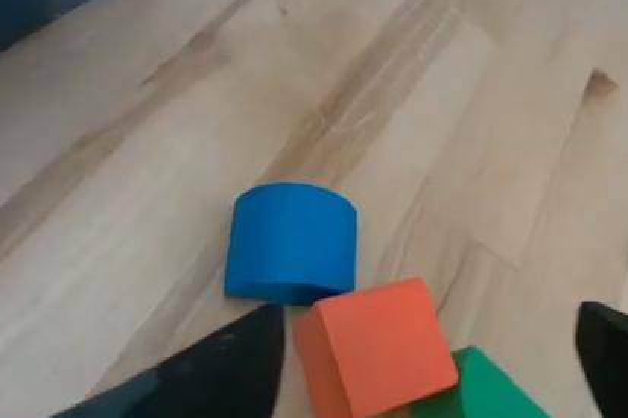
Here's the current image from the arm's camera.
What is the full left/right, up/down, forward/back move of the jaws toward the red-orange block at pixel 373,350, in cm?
1.2 cm left, 0.8 cm down and 0.5 cm forward.
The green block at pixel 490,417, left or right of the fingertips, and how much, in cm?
1.7 cm right.
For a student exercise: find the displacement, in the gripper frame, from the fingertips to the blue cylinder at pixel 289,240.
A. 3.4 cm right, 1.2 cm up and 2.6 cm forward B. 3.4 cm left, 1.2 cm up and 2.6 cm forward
B
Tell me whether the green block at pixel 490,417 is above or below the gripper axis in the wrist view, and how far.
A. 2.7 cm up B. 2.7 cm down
B
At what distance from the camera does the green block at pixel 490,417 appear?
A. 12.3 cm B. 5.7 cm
A
